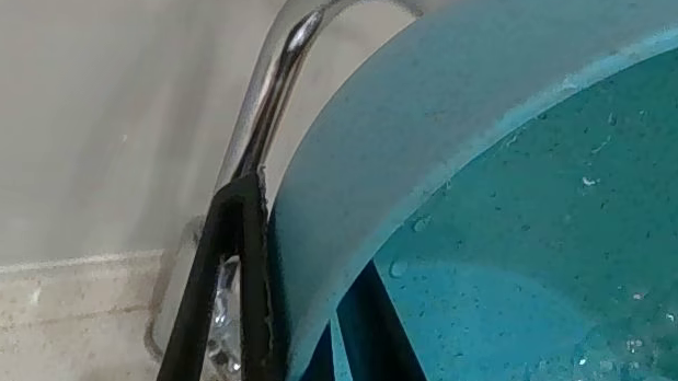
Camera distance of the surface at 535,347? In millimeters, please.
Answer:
165 mm
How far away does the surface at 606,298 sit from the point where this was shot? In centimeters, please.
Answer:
16.3 cm
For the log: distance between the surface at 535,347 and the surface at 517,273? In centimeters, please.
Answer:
1.7 cm
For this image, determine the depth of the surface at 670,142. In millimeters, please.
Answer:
148 mm
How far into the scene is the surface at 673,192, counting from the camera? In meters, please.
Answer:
0.153 m
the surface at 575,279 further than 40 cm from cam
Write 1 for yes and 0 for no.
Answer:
0
